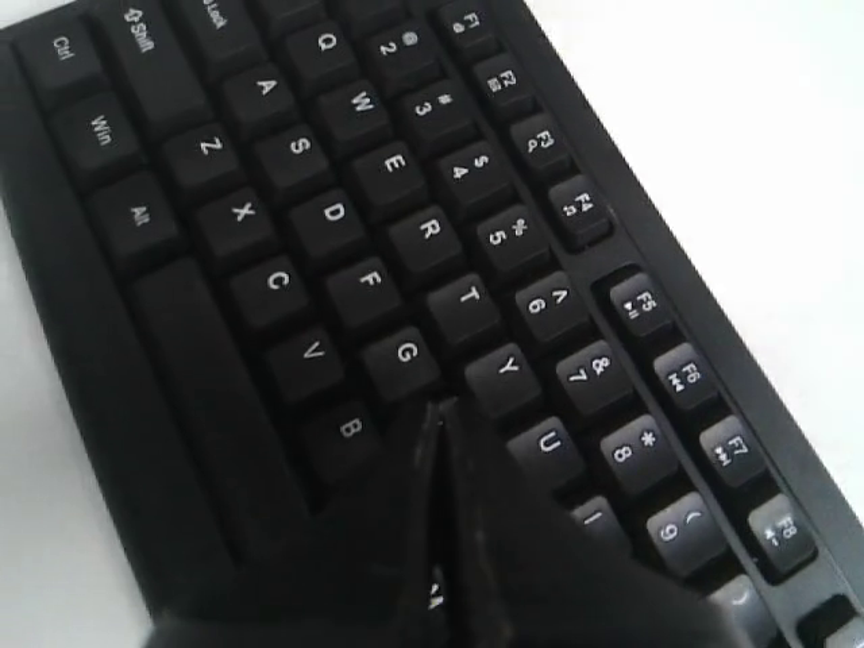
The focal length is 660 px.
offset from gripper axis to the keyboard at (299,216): left 0.032 m / up 0.037 m
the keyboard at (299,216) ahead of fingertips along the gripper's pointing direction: 0.053 m
